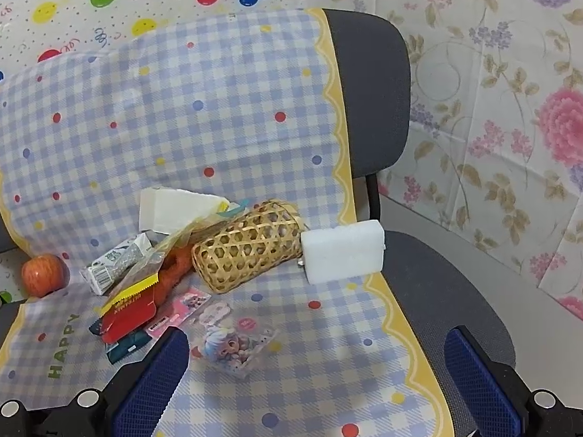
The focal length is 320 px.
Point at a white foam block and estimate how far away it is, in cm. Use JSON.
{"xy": [343, 251], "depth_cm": 39.8}
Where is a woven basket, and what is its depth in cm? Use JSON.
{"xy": [249, 244], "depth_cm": 38.5}
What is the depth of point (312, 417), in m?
0.265
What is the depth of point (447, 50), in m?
0.445
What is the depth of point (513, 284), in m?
0.509
